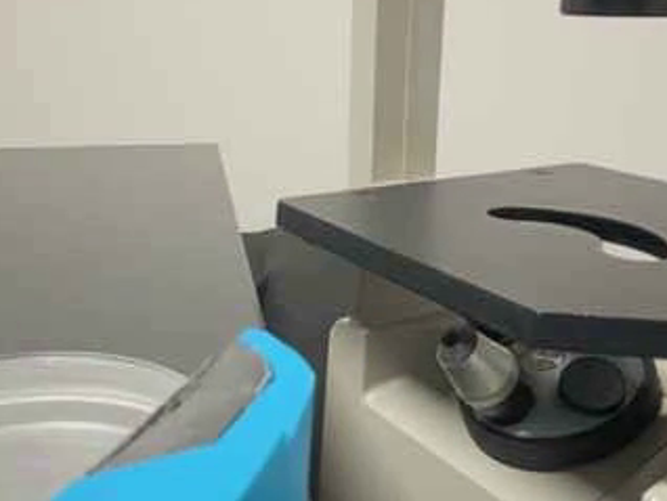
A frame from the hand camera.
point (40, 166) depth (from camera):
23 inches
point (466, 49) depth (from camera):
31 inches
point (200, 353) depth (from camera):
11 inches
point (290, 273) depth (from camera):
31 inches
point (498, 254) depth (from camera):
12 inches
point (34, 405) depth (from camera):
9 inches
